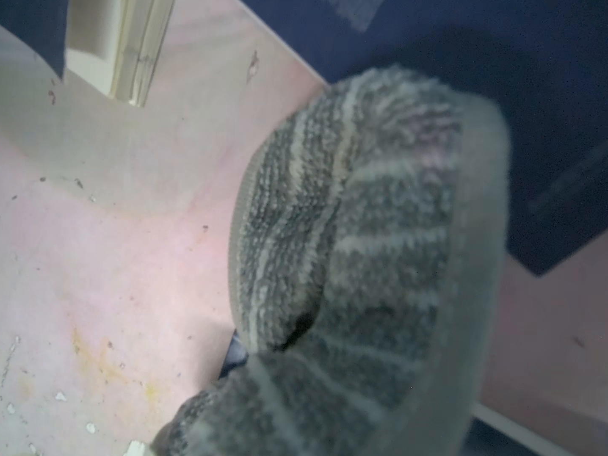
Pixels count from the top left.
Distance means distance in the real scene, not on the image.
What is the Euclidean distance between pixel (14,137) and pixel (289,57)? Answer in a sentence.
Taking depth into account, pixel (14,137) and pixel (289,57) are 5.1 in apart.
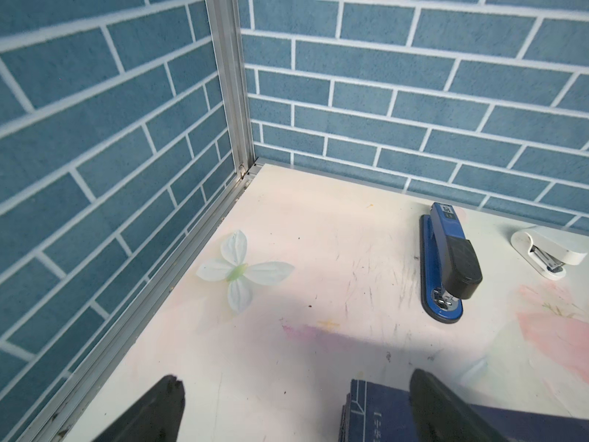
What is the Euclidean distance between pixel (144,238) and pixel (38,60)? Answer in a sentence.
Taking depth into account, pixel (144,238) and pixel (38,60) are 7.4 in apart.
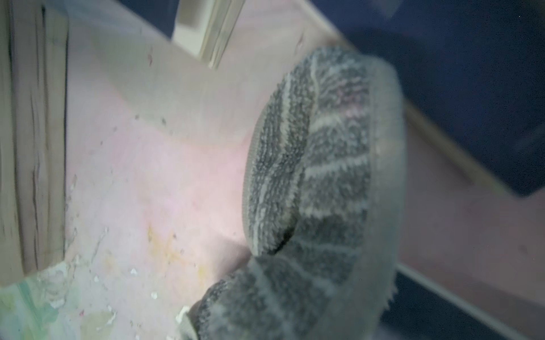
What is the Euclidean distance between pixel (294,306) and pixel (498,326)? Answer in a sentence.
Taking depth into account, pixel (294,306) and pixel (498,326) are 3.7 in apart.
